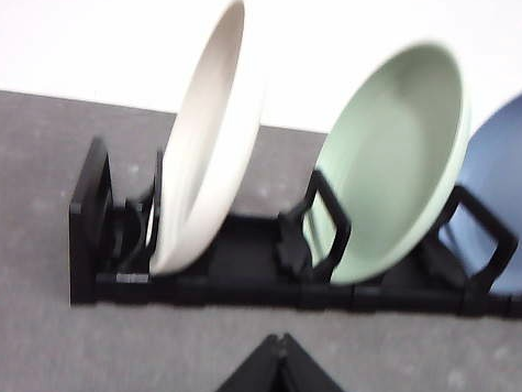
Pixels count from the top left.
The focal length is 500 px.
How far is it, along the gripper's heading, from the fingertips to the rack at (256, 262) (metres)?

0.303 metres

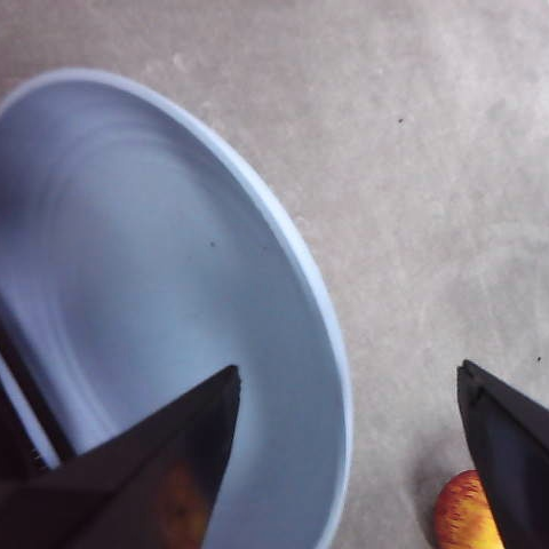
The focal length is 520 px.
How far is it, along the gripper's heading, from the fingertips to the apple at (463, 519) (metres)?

0.152 metres

